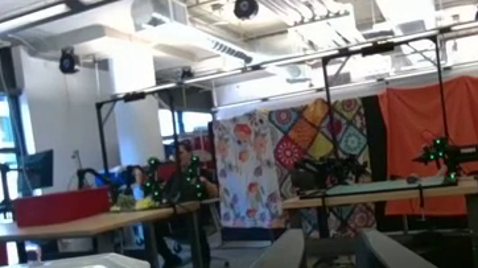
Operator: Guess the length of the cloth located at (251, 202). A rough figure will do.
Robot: At its longest, the cloth located at (251, 202) measures roughly 4 feet.
